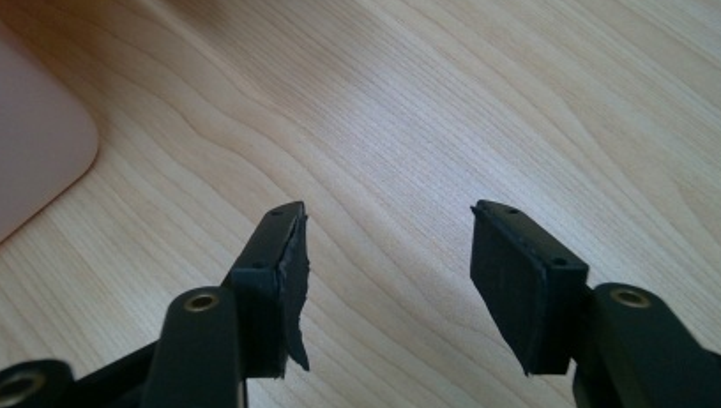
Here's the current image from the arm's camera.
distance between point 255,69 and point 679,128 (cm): 20
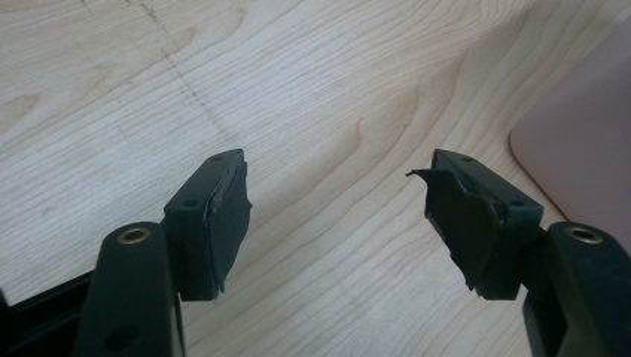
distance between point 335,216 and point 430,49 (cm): 14
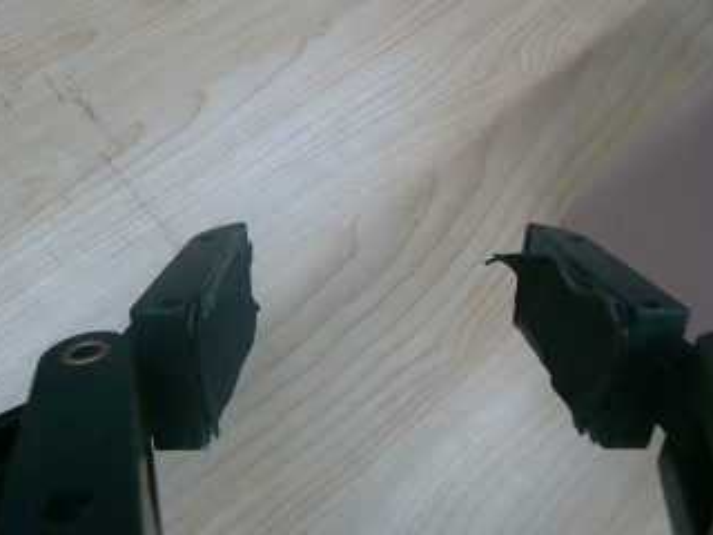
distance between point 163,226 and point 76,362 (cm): 14
